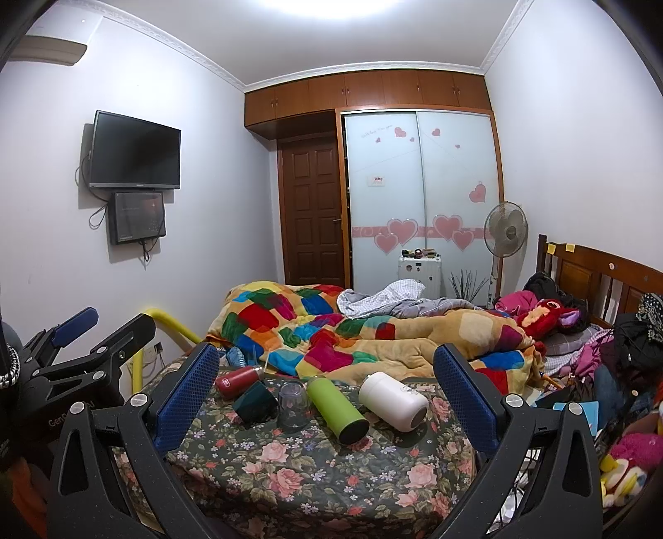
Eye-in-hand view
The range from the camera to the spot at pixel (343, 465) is 0.36 m.
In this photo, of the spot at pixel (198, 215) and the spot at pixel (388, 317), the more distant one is the spot at pixel (198, 215).
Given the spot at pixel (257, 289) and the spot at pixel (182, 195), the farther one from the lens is the spot at pixel (182, 195).
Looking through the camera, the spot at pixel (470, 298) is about 2.07 m away.
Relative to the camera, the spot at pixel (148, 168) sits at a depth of 1.18 m.
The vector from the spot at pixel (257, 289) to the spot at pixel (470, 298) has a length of 1.87 m.
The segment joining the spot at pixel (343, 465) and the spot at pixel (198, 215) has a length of 1.94 m.
